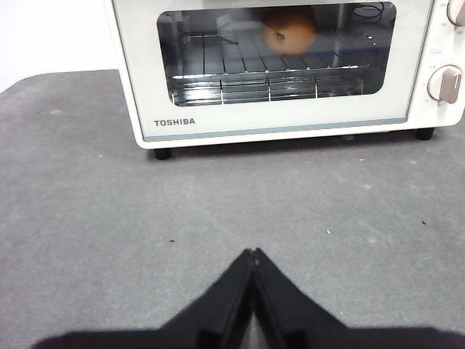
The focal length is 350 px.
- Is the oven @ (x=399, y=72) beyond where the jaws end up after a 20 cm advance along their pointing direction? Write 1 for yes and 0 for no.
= 1
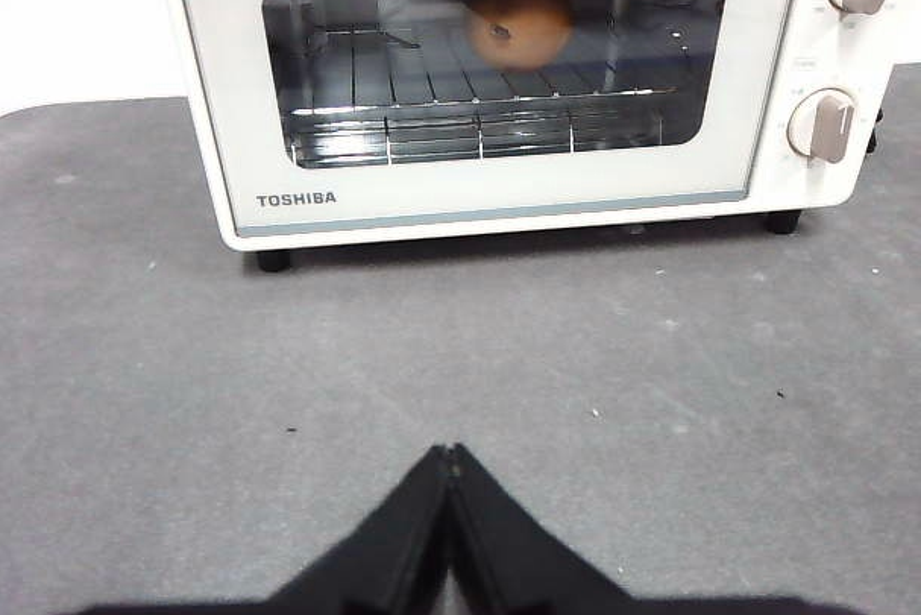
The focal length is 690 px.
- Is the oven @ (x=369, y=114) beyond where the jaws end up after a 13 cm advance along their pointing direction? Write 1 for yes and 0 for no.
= 1
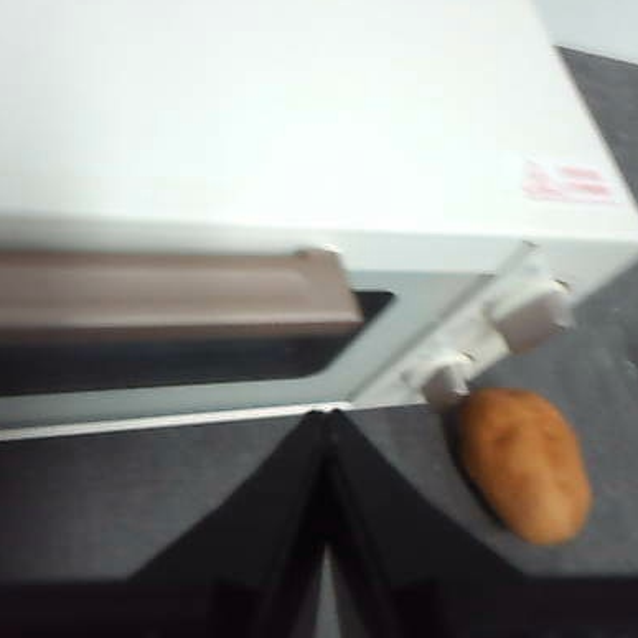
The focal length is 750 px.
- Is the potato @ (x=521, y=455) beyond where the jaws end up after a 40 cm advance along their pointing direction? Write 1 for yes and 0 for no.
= 0
